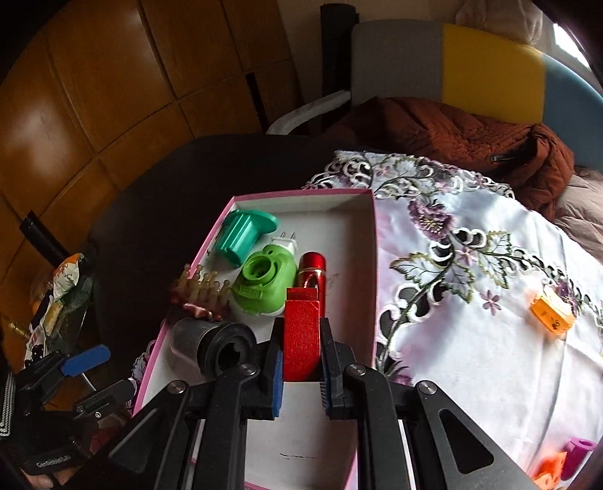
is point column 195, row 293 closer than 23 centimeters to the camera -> yes
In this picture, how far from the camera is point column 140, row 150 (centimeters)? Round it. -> Roughly 66 centimeters.
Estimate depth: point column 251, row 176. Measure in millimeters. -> Around 390 millimeters.
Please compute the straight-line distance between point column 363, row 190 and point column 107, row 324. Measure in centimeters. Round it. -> Around 41 centimeters.
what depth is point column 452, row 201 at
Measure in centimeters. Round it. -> Looks like 26 centimeters.
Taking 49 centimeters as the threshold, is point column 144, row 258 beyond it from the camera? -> no
